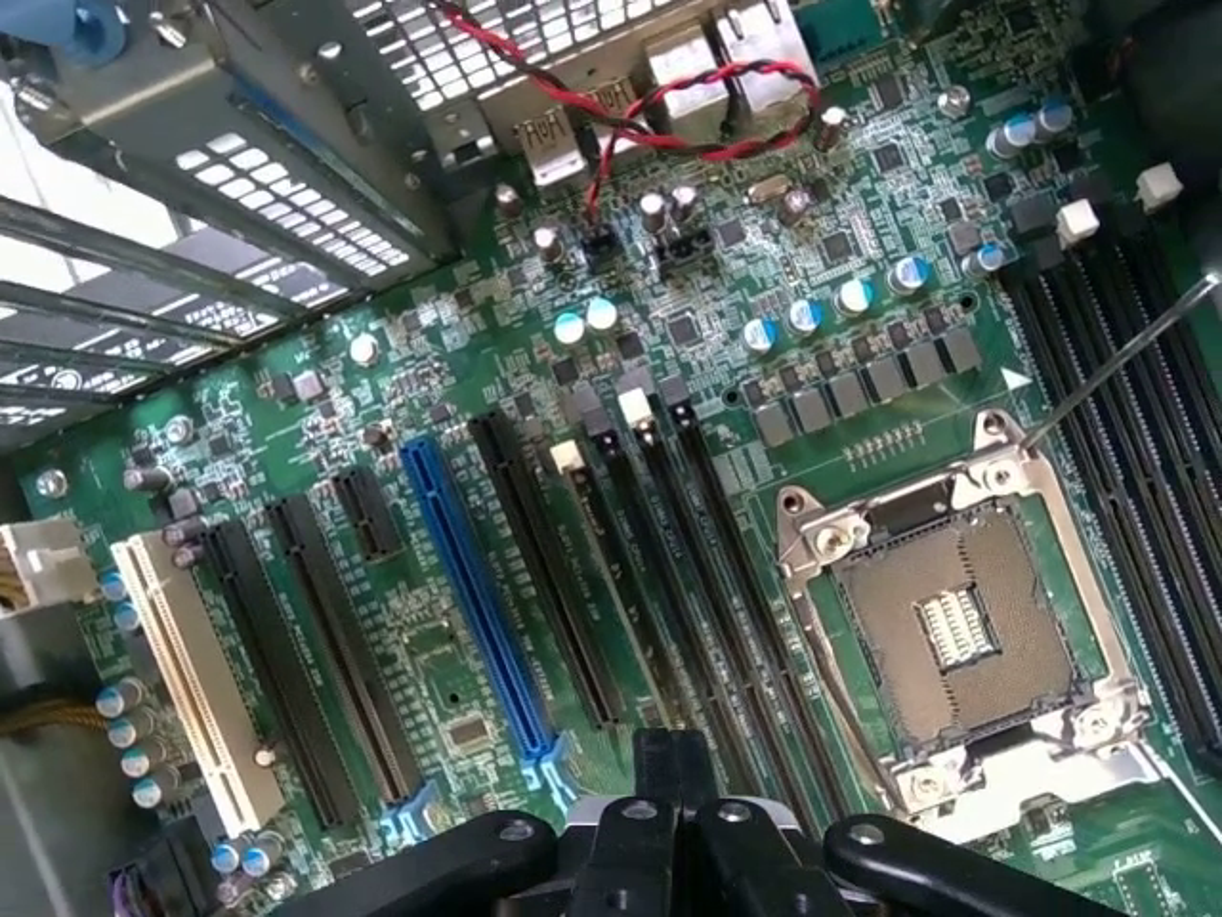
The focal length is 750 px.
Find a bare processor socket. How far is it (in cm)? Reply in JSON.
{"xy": [963, 631], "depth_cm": 20.1}
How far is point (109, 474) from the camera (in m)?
0.215
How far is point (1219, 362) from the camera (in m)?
0.194
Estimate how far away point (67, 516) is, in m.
0.216
